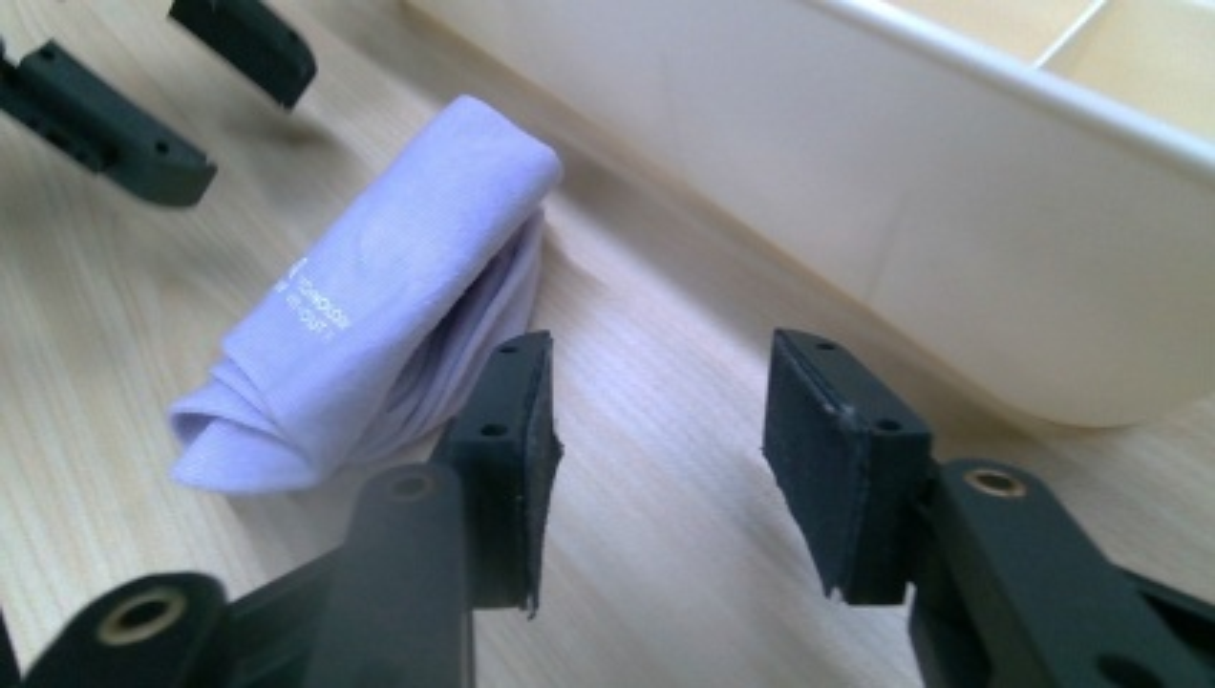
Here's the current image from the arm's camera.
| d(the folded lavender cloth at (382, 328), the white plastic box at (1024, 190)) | 116 millimetres |
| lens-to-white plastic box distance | 85 millimetres |
